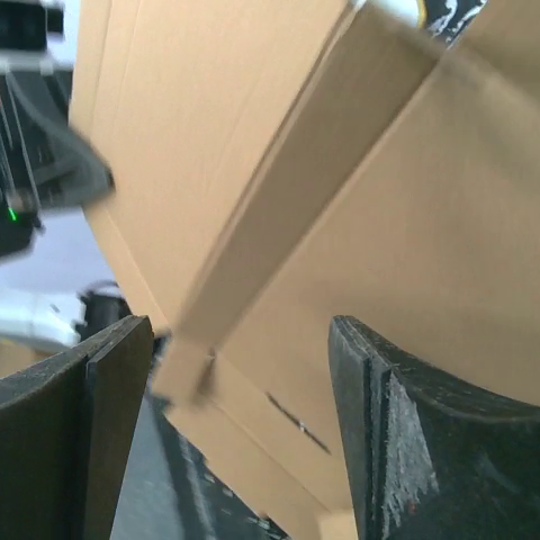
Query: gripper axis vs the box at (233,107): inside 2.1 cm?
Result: No.
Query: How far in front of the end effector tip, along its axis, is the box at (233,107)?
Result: 2.8 in forward.
